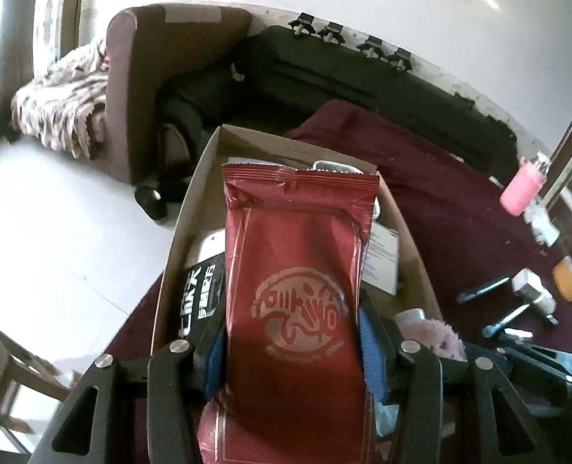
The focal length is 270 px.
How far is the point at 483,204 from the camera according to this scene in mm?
451

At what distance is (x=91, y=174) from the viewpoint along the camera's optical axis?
3.902 feet

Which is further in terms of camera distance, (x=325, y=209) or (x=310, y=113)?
(x=310, y=113)

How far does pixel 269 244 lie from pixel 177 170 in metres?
1.288

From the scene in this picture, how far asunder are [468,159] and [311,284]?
1.637m

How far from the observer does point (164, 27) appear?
73.7 centimetres

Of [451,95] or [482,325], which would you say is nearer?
[482,325]

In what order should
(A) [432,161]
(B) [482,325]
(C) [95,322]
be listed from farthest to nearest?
(C) [95,322] > (A) [432,161] > (B) [482,325]

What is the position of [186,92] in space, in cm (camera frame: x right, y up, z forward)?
(-44.9, 61.7, 99.6)

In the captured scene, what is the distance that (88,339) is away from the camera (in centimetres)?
69.9

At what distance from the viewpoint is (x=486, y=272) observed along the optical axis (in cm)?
29.4

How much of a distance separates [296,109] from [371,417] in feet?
4.729

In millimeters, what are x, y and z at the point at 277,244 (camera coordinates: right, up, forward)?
(-4, -5, 112)

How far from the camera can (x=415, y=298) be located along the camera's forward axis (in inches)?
8.44

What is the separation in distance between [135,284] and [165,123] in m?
0.740

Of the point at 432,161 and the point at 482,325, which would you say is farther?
the point at 432,161

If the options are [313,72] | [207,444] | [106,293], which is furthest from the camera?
[313,72]

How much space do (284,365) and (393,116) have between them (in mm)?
1467

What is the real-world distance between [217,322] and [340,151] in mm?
347

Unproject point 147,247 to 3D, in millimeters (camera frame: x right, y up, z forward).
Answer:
(-599, -66, 1032)

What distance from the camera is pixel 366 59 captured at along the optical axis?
1.187m

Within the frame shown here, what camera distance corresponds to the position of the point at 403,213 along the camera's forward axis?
1.072 feet

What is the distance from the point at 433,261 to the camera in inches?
10.94
